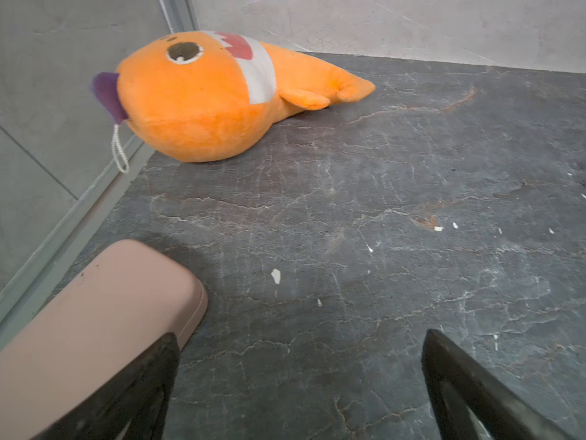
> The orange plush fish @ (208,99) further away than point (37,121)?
nope
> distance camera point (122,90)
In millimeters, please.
It's about 165 mm away.
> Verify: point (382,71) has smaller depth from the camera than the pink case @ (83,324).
nope
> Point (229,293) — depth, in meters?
0.168 m, roughly.
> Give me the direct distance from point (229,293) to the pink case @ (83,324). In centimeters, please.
They're about 7.5 cm apart.
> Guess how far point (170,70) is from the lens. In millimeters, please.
Roughly 166 mm.
